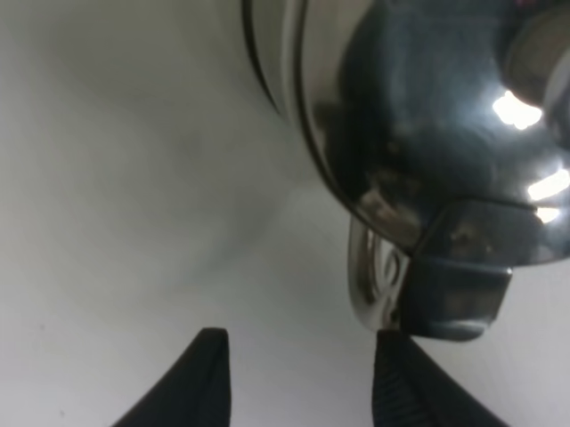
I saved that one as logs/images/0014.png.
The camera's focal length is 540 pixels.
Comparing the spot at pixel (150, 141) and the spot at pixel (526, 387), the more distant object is the spot at pixel (526, 387).
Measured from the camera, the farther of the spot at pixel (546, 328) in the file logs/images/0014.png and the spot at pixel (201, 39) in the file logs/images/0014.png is the spot at pixel (546, 328) in the file logs/images/0014.png.
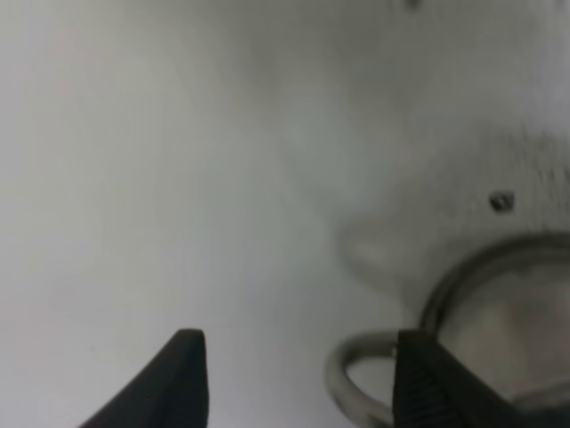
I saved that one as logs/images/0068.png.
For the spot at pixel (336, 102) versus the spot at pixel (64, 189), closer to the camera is the spot at pixel (336, 102).
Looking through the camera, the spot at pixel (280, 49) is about 20.2 cm away.
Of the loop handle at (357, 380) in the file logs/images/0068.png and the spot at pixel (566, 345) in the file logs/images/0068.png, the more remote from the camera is the loop handle at (357, 380) in the file logs/images/0068.png.
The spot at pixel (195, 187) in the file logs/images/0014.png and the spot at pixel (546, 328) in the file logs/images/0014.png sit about 14.5 cm from each other.
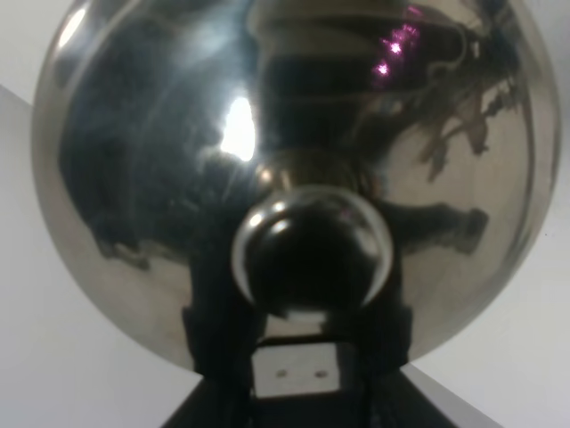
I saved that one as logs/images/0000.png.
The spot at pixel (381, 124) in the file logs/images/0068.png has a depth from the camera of 19.9 cm.
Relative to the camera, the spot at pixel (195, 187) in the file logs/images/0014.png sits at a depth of 18.2 cm.
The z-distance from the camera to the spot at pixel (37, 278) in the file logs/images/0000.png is 43.2 cm.
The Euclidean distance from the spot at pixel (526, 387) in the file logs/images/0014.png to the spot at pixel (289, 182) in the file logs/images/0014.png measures 13.4 cm.
